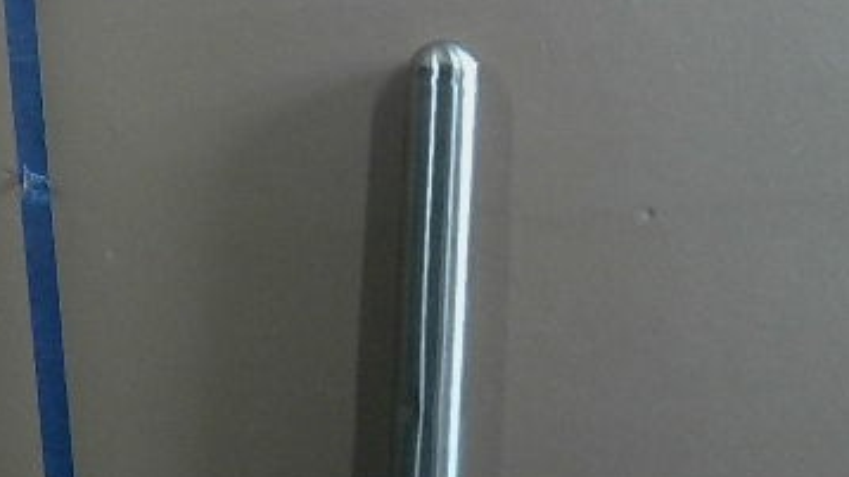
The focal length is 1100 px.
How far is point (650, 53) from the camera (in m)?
0.37
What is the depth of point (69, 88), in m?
0.36
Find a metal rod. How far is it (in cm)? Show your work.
Location: (444, 81)
Endpoints: (404, 309), (466, 312)
Apparent span = √((466 - 404)² + (312 - 309)²) = 62 px
True span ≈ 2.1 cm
Distance from the camera = focal length × true span / apparent span = 1100 × 2.1 / 62 = 37.3 cm
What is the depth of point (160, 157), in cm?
36.3
